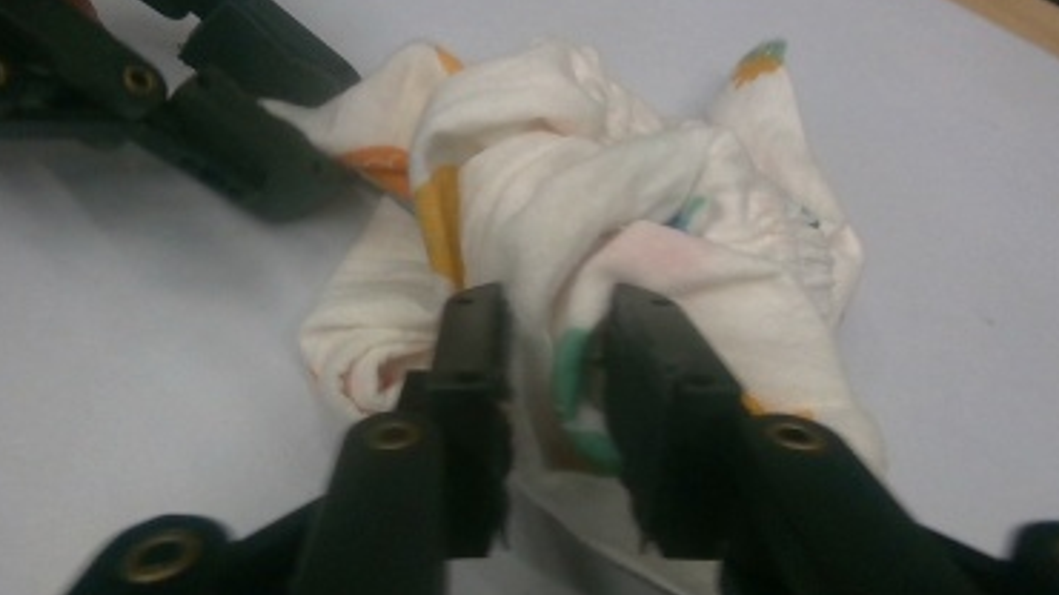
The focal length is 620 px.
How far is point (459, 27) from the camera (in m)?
0.200
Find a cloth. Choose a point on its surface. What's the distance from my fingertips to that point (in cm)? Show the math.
Where the fingertips would meet: pixel (543, 341), depth ≈ 11.2 cm
Cloth: pixel (568, 195), depth ≈ 8.8 cm
Ahead = object depth - fingertip depth = 8.8 - 11.2 = -2.4 cm
Right of the fingertips ≈ 0.2 cm
Down from the fingertips ≈ -2.2 cm
Distance = √(ahead² + right² + down²) = √((-2.4)² + 0.2² + (-2.2)²) = 3.3 cm
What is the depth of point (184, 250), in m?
0.144
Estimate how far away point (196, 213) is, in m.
0.150
